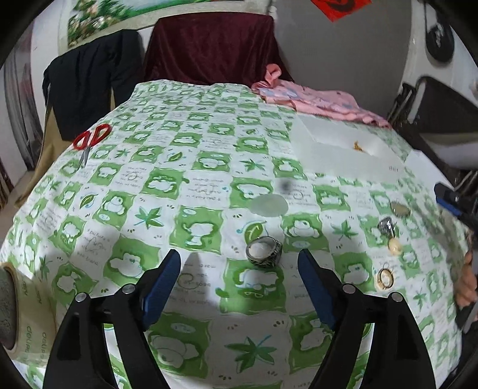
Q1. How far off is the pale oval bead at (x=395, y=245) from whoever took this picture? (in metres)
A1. The range from the camera to the pale oval bead at (x=395, y=245) is 0.151 m.

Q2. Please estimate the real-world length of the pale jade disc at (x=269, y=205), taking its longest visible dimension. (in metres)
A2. The estimated length of the pale jade disc at (x=269, y=205) is 0.039 m.

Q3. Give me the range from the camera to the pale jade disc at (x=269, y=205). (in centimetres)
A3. In camera coordinates, the pale jade disc at (x=269, y=205) has a depth of 17.6 cm.

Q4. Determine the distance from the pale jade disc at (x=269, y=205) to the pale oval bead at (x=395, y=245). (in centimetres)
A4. The segment joining the pale jade disc at (x=269, y=205) and the pale oval bead at (x=395, y=245) has a length of 15.9 cm.

